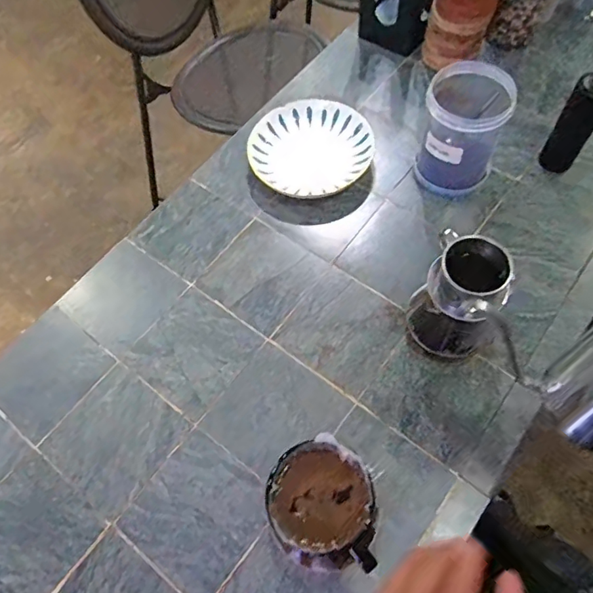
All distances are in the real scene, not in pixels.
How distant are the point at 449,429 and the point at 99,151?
2249 mm

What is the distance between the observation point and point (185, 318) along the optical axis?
734 millimetres

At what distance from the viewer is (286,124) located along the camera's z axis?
88.1cm

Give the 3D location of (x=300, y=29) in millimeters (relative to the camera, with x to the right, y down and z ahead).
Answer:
(11, -827, 1548)

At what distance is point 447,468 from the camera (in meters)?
0.614

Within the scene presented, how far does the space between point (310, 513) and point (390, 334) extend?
1.030ft

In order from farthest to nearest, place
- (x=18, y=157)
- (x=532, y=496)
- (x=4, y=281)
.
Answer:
(x=18, y=157) > (x=4, y=281) > (x=532, y=496)

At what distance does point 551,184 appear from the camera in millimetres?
812

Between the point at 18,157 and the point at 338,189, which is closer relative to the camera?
the point at 338,189

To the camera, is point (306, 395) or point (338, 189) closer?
point (306, 395)

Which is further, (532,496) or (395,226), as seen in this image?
(395,226)

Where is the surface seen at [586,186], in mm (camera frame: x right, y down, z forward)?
(466, -177, 804)

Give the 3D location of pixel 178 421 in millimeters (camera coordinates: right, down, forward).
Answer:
(-156, 165, 660)

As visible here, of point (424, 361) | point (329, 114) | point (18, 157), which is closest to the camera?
point (424, 361)

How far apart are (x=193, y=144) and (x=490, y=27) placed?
1535 mm

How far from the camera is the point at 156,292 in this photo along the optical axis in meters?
0.761

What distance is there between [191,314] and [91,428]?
20.2cm

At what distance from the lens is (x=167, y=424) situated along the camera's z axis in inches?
25.96

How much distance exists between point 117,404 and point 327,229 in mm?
401

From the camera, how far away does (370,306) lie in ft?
2.357

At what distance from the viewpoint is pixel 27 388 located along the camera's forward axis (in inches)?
27.67

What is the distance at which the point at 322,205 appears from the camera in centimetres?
80.7

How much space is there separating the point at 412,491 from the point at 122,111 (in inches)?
95.34
